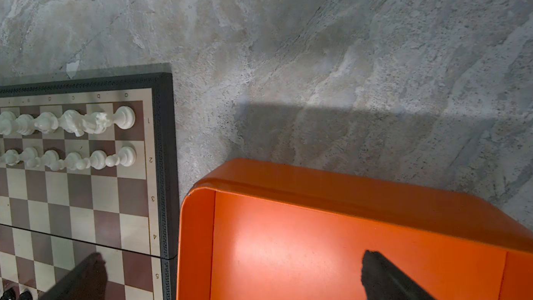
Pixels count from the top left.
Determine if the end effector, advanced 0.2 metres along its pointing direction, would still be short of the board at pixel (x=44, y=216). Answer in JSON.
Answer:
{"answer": false}
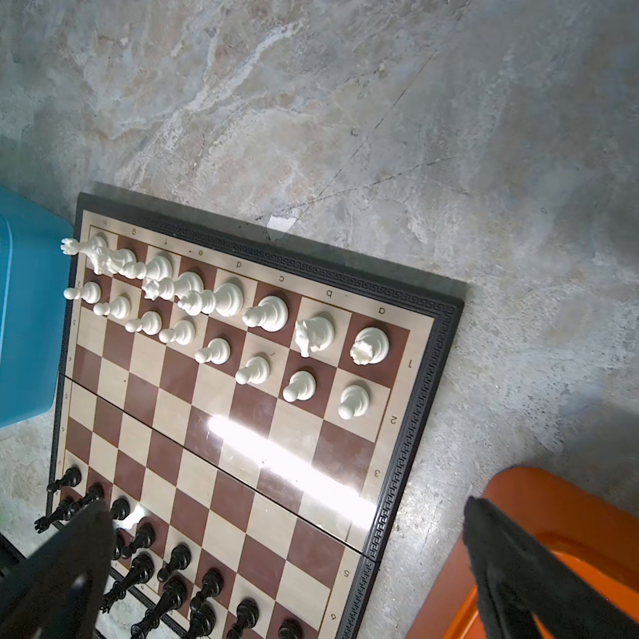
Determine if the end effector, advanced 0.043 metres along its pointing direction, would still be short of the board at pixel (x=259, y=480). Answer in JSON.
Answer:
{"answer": true}
